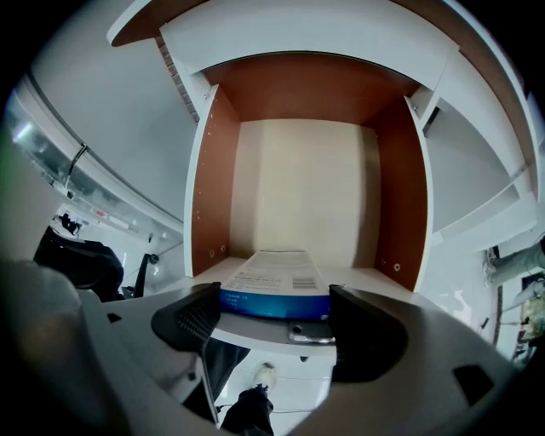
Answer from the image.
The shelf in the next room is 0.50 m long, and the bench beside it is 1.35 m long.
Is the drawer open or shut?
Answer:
The drawer is open.
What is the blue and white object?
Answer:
A small box
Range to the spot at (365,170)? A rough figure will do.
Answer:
8 inches
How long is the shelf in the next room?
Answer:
The shelf in the next room is 0.50 m long.
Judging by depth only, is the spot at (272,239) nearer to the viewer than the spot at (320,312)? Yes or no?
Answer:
no
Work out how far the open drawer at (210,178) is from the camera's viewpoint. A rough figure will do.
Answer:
6 inches
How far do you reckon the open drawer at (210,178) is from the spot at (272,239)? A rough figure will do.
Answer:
5 inches
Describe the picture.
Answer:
A wide-angle view shows a gripper holding a blue and white box at an open drawer with reddish-brown sides in white furniture.
